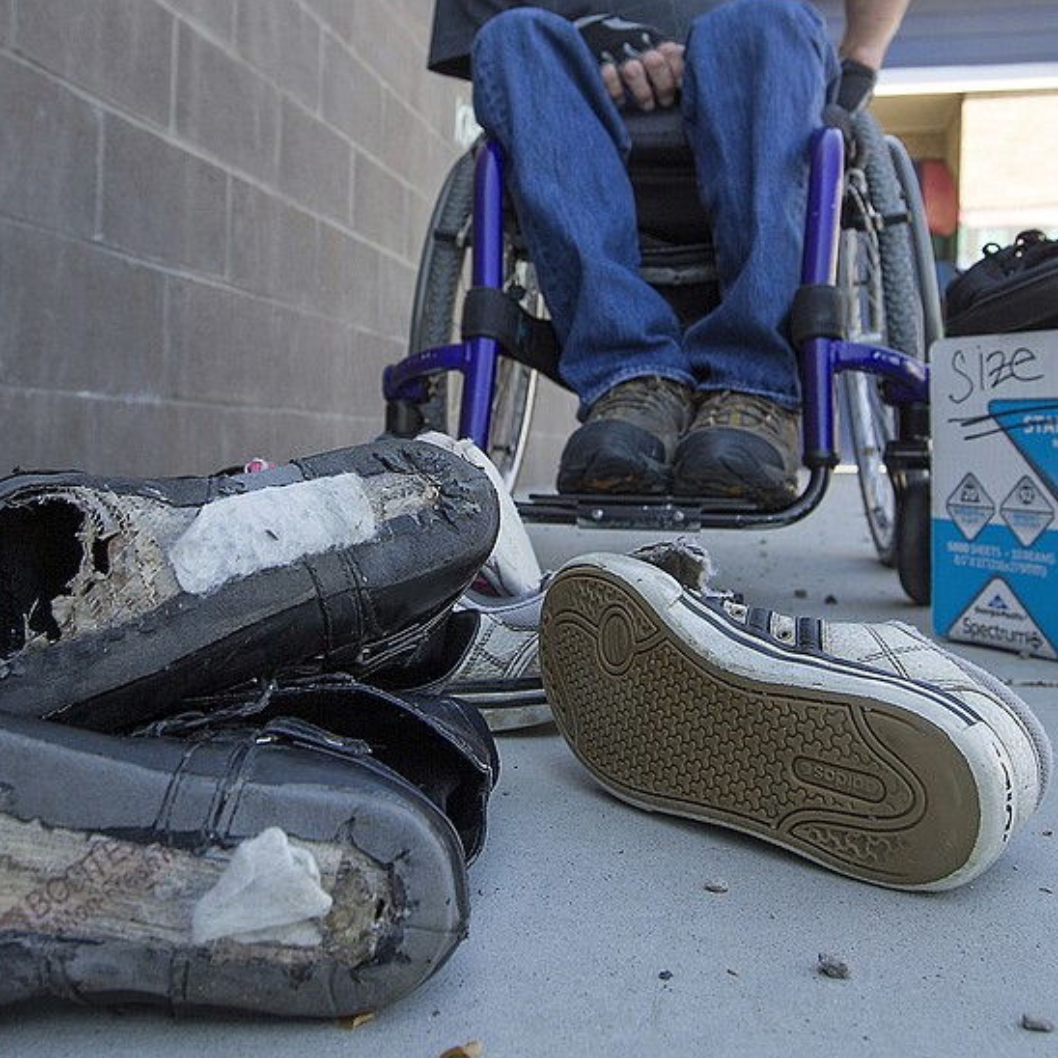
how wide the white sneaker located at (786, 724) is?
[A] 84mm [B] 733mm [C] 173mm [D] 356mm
[A] 84mm
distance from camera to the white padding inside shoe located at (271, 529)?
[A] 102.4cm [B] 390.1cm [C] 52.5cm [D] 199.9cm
[C] 52.5cm
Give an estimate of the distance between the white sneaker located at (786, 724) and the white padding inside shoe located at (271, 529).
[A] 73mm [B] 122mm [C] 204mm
[C] 204mm
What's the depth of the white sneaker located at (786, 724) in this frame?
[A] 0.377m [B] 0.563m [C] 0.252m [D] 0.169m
[B] 0.563m
